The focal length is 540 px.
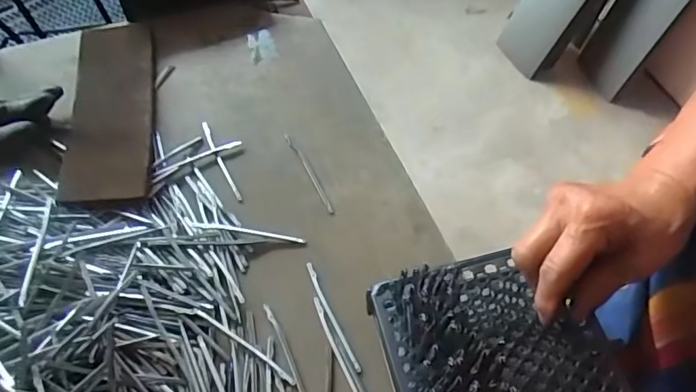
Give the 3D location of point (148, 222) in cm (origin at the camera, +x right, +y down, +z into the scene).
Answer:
(-18.4, 2.4, 49.5)

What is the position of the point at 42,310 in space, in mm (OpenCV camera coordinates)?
(-260, 98, 456)

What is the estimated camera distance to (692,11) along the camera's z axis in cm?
104.5

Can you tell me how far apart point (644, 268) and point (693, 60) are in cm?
98.8

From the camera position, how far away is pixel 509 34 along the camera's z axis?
4.366 ft

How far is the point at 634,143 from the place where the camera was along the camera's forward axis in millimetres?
1109

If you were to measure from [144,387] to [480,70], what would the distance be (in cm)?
109.0

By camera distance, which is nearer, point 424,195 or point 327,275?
point 327,275

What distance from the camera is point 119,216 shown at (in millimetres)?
501

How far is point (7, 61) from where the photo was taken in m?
0.63

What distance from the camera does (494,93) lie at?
1.26 m

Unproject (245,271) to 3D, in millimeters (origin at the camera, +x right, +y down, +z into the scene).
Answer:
(-94, 69, 492)

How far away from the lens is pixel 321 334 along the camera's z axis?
459 mm

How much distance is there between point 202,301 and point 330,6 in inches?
45.67

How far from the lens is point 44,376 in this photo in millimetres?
417

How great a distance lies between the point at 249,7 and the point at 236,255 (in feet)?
1.09

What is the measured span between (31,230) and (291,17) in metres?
0.37

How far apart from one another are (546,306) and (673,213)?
10.2 centimetres

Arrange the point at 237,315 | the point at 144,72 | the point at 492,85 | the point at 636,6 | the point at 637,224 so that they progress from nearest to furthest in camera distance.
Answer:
the point at 637,224, the point at 237,315, the point at 144,72, the point at 636,6, the point at 492,85

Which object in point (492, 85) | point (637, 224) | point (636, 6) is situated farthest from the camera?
point (492, 85)

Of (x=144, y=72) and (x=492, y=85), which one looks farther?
(x=492, y=85)

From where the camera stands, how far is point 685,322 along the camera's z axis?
14.80 inches

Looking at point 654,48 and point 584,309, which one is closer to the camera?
point 584,309
